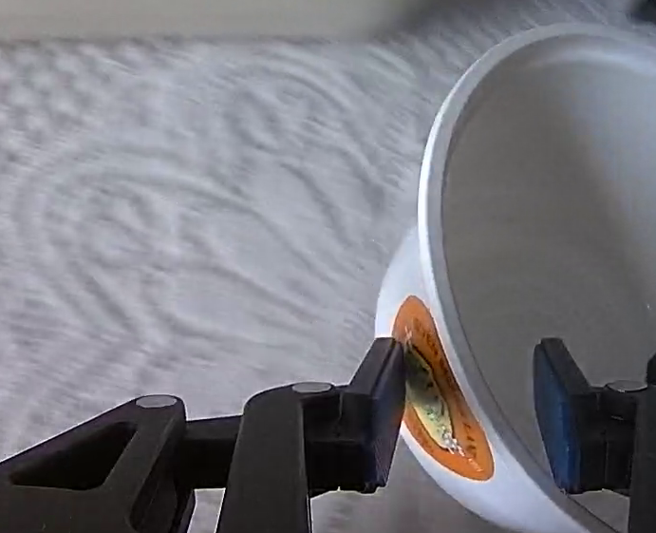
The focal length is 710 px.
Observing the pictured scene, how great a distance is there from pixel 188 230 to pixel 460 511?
12.6cm

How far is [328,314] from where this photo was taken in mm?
236

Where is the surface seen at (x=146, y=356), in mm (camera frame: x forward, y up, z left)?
(212, -28, 56)

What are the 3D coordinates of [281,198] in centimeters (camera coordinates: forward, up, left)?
(24.9, 2.4, 1.6)

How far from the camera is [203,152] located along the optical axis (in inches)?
9.75

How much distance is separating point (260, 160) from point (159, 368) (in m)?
0.09

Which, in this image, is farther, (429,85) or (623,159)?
(429,85)

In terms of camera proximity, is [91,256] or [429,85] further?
[429,85]

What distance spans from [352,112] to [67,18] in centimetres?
11.8

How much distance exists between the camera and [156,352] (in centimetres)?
21.3

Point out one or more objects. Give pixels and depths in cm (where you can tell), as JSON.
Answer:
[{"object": "textured worktop", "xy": [39, 223], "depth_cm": 21.9}, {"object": "orange label", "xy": [442, 399]}, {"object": "white bowl", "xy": [646, 242], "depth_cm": 19.2}]

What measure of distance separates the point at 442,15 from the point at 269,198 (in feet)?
0.45

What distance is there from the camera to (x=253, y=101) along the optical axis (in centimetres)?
26.3

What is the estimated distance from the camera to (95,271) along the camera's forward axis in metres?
0.22

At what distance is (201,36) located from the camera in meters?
0.27

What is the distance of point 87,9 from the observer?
243 millimetres

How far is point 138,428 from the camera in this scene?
9.3 centimetres

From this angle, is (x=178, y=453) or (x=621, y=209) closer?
(x=178, y=453)
